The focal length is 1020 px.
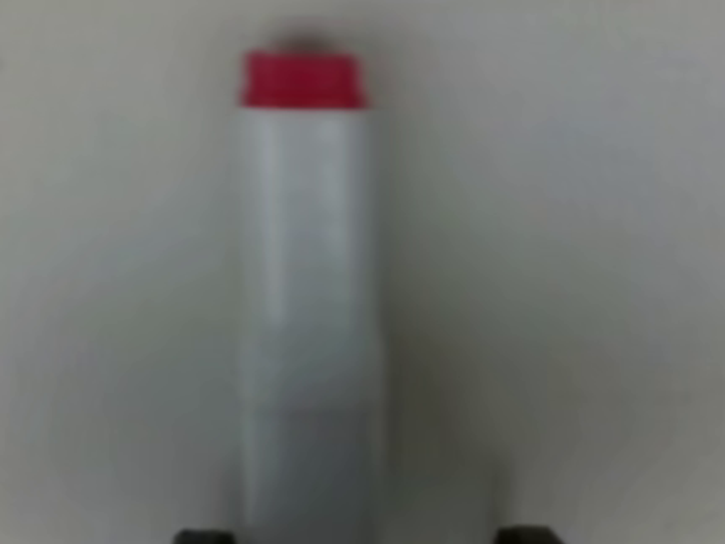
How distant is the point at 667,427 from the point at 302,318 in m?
0.045

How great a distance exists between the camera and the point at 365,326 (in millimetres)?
111

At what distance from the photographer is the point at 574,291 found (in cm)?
11.5

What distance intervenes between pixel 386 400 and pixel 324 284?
0.062 feet

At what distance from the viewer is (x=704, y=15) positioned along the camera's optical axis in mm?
107

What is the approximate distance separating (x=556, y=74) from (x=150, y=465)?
0.206ft

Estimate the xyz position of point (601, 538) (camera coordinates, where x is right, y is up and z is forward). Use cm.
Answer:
(2.9, -3.2, 12.4)

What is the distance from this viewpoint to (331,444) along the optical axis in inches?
4.42

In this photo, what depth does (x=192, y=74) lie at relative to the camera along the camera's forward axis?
0.107 m

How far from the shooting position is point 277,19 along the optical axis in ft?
0.350

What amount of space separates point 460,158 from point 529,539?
4.1cm

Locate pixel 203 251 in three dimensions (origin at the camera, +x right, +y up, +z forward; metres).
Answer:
(-0.017, 0.002, 0.111)

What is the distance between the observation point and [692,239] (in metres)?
0.114

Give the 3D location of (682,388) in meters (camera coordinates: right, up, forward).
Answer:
(0.037, -0.013, 0.119)

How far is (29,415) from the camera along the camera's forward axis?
0.375 feet

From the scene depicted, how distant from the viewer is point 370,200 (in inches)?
4.35

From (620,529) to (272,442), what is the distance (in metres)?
0.044
